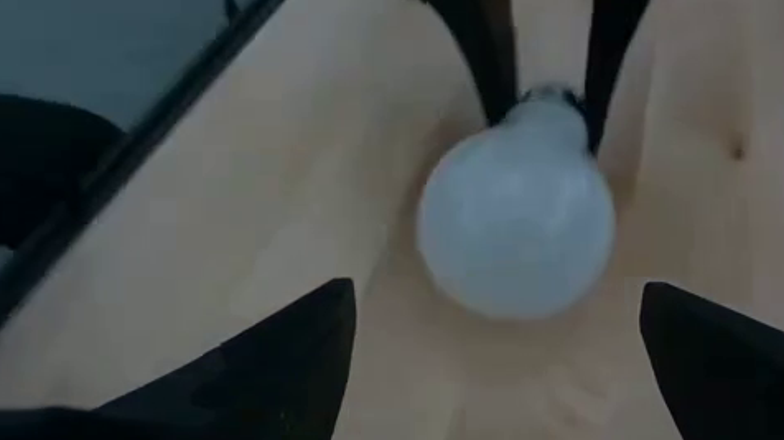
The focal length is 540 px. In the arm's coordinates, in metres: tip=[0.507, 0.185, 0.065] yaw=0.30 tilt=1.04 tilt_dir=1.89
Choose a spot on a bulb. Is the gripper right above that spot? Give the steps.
Bulb: pixel (514, 211)
Spot straight below the gripper: (486, 413)
Error right in the image ≈ 0.008 m
Error up in the image ≈ 0.036 m
Image right, in the arm's axes = (cos(yaw), sin(yaw)) = (cos(0.30), sin(0.30)) = (0.955, 0.296)
Image up, in the arm's axes = (-sin(yaw), cos(yaw)) = (-0.296, 0.955)
Move = error right × image right + error up × image up = 0.008 × (0.955, 0.296) + 0.036 × (-0.296, 0.955) = (-0.003, 0.037) m
New position = tip + move = (0.507, 0.185) + (-0.003, 0.037) = (0.504, 0.222) m
Length of the move = √((-0.003)² + 0.037²) = 0.037 m
Lined up (within 0.02 m)? 0.037 ≥ 0.02, so no
